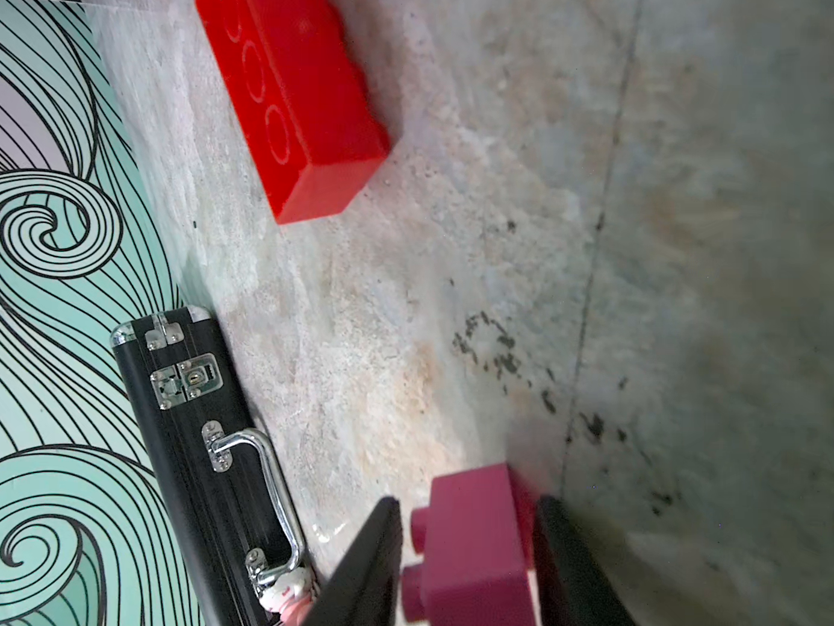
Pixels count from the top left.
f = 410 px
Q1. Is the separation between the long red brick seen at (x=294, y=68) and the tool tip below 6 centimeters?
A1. no

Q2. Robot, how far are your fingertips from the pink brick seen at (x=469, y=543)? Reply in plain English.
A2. That's about 1.8 centimeters.

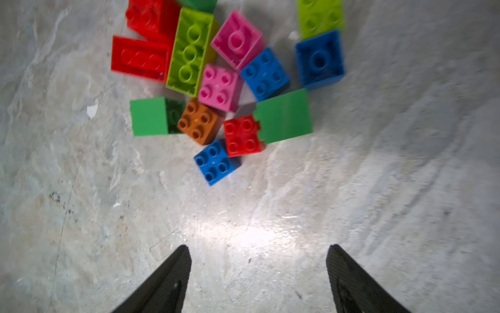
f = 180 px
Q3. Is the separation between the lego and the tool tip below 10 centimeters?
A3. no

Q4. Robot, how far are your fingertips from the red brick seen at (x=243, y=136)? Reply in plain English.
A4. That's about 9.5 centimeters.

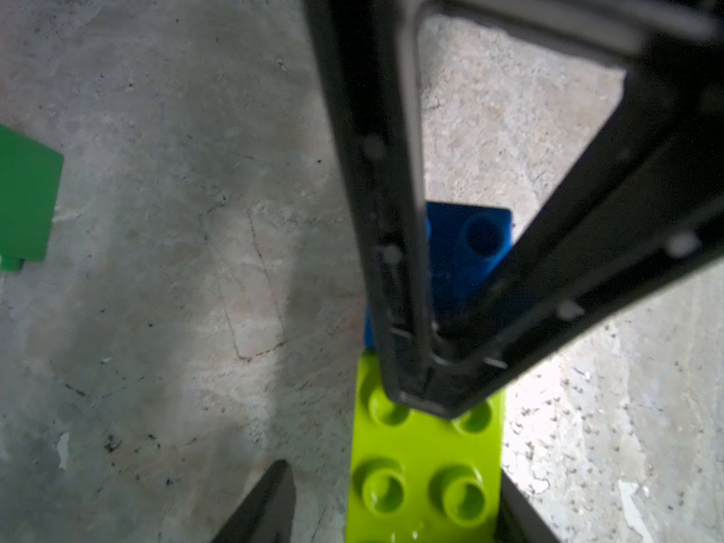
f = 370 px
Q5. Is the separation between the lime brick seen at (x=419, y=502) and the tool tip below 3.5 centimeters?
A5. yes

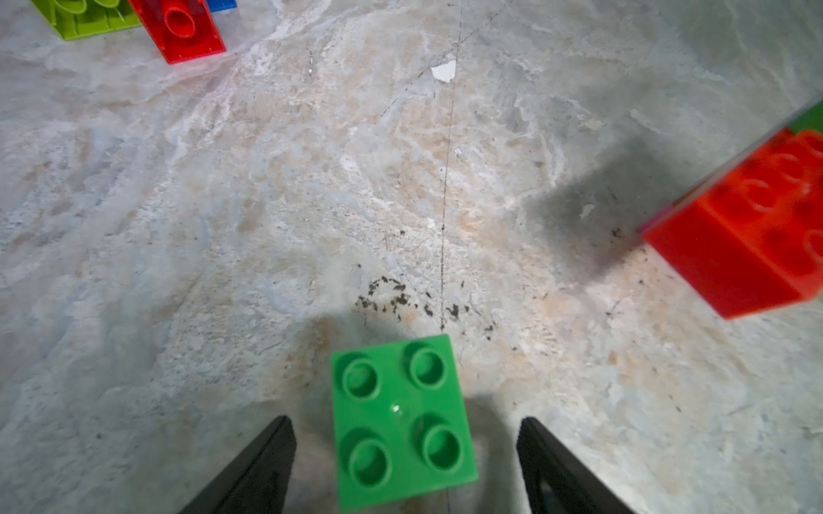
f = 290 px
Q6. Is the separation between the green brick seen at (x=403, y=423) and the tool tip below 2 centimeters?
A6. no

